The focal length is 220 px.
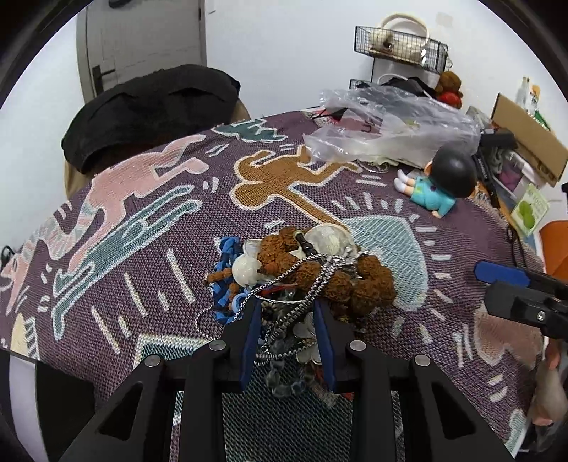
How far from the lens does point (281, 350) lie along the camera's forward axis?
120 millimetres

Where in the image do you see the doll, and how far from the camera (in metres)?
(440, 181), 0.188 metres

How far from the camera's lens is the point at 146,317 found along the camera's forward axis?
0.450 ft

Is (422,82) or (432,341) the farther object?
(422,82)

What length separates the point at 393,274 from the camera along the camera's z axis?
167 millimetres

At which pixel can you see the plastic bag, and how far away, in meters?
(386, 124), 0.213 meters

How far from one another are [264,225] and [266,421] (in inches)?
6.31

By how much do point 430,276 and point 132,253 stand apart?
11.02 inches

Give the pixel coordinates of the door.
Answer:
[141,46]

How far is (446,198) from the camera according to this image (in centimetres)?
19.8

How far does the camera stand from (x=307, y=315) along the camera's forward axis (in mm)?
120

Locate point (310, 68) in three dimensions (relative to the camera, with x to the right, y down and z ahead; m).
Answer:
(0.104, -0.759, 0.694)

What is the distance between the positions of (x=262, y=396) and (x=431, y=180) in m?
0.263

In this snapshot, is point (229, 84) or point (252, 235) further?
point (229, 84)

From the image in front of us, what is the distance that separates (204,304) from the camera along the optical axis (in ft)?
0.487

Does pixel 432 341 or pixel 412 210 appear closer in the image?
pixel 432 341

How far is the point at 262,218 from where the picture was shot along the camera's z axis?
8.15 inches

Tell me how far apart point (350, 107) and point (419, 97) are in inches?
4.80

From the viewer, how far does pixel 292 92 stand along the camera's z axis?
2.755 feet

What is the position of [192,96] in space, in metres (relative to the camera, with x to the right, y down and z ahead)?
(-0.219, -0.355, 0.391)
